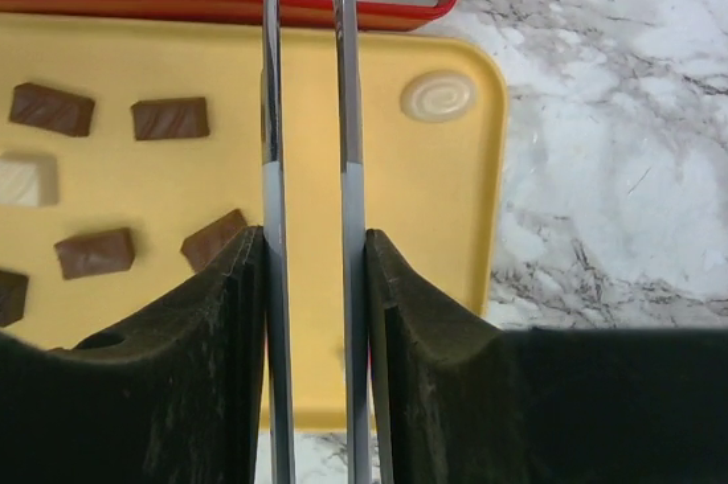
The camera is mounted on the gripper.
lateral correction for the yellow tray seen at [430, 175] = right
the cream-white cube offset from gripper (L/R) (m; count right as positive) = -0.151
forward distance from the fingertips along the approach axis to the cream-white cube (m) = 0.085
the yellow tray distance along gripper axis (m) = 0.100
